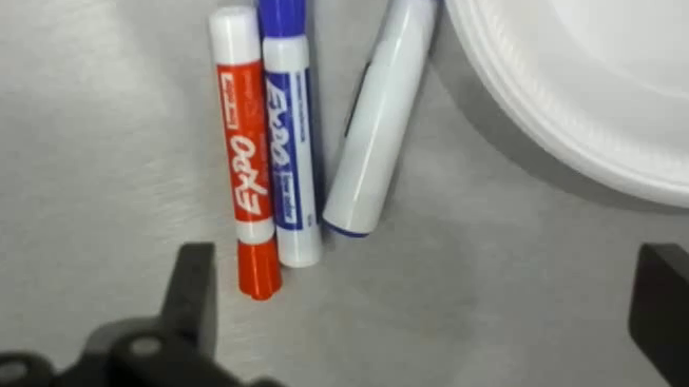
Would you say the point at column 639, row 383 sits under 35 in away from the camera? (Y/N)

Y

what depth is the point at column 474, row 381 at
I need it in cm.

36.0 cm

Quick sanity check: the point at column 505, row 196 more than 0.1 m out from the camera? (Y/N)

Y

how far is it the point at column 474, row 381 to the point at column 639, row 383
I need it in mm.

72 mm

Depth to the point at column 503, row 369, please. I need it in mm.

358 mm

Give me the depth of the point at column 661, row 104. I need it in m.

0.295 m

